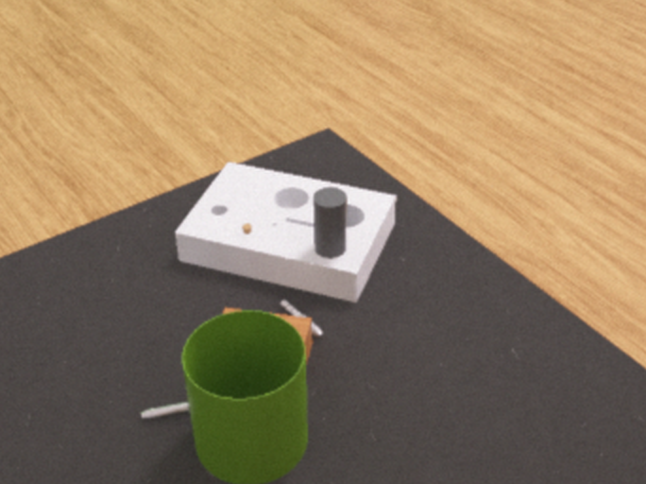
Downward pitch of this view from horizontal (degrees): 40
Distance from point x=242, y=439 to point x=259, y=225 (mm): 290
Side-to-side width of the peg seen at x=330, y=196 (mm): 32
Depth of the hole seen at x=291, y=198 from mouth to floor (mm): 21
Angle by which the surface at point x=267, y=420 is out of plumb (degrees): 0
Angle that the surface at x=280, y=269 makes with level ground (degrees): 90
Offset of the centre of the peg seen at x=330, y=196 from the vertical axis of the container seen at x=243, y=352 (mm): 216
